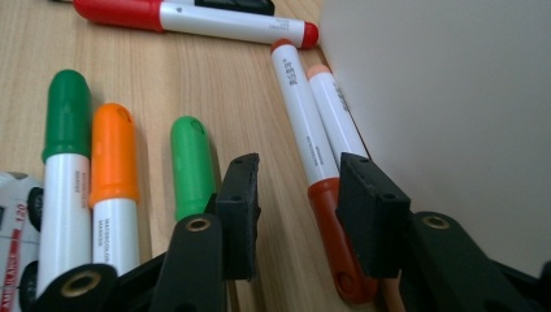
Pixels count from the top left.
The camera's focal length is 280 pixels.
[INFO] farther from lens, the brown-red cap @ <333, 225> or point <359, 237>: brown-red cap @ <333, 225>
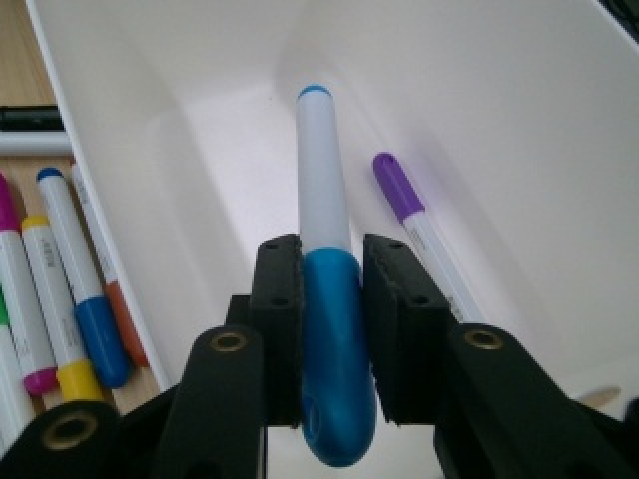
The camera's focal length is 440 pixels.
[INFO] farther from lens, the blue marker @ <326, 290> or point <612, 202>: point <612, 202>
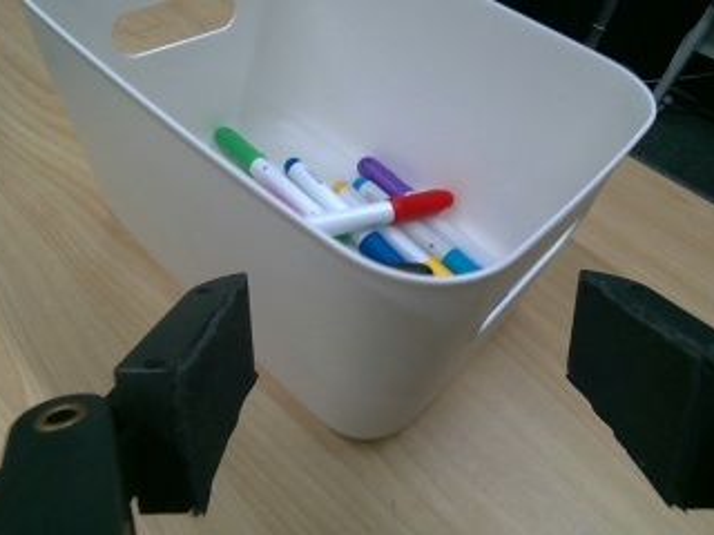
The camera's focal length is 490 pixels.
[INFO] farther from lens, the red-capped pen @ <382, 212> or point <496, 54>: red-capped pen @ <382, 212>
